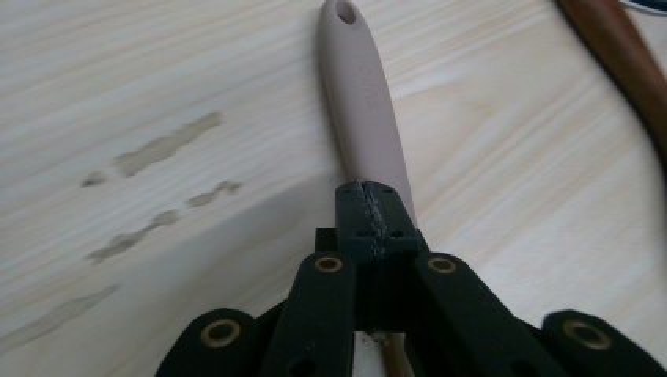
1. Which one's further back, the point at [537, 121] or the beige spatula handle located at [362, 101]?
Looks like the point at [537, 121].
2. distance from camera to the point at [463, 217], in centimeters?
Estimated at 13.5 centimeters.
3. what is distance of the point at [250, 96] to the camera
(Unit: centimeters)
Roughly 13.2 centimeters from the viewpoint.
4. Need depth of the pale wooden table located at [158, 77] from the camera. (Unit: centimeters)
It's roughly 12.7 centimeters from the lens.
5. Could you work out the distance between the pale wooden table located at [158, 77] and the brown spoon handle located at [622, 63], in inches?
I get 8.0 inches.
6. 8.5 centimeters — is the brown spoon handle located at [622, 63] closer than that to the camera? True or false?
False.
